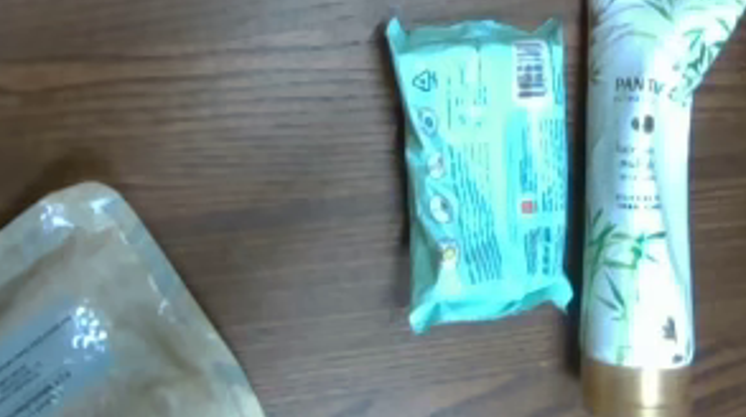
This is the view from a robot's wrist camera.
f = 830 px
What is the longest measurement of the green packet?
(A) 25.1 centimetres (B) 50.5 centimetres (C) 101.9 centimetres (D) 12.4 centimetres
D
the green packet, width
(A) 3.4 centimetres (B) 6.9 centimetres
B
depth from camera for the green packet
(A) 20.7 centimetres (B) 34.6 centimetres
B
